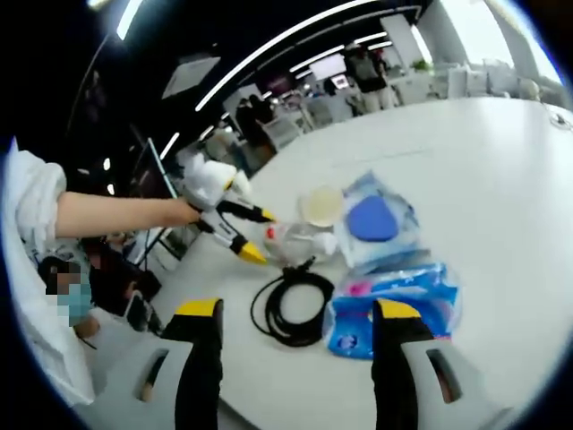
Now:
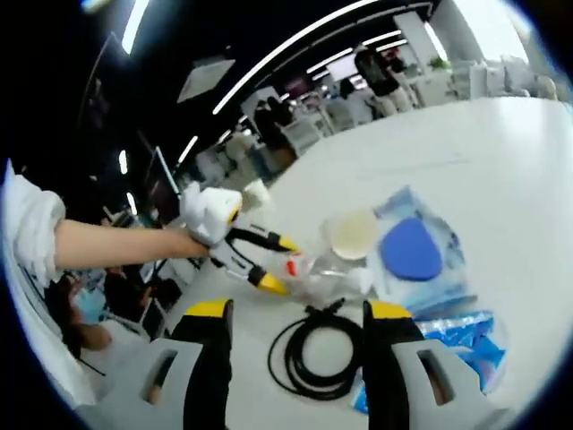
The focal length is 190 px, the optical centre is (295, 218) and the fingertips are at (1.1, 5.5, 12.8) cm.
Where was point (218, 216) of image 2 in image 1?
[218, 179]
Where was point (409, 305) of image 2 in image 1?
[369, 260]
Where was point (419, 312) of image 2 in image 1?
[376, 262]
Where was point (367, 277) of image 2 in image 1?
[332, 239]
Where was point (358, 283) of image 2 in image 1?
[324, 245]
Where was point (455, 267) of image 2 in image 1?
[410, 230]
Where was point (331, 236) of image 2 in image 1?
[304, 210]
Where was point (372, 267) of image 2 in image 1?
[338, 233]
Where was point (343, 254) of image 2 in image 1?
[314, 222]
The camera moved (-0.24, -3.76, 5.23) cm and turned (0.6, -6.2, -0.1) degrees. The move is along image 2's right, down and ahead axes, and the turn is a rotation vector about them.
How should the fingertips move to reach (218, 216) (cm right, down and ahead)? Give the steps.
Match in image 1: (218, 179)
Lens distortion: too large to triangulate
Depth by eye: about 22.4 cm
Right of the camera: about -9.7 cm
Down from the camera: about -0.3 cm
Offset = (right, down, depth) - fingertips = (-9.7, -0.3, 22.4) - (1.1, 5.5, 12.8) = (-10.8, -5.8, 9.6) cm
If I closed now, would that point be between the fingertips? no
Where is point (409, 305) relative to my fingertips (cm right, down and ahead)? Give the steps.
Match in image 1: (369, 260)
Lens distortion: too large to triangulate
Depth by eye: about 15.5 cm
Right of the camera: about 11.7 cm
Down from the camera: about 9.0 cm
Offset = (right, down, depth) - fingertips = (11.7, 9.0, 15.5) - (1.1, 5.5, 12.8) = (10.6, 3.5, 2.7) cm
If I closed now, would that point be between the fingertips? no
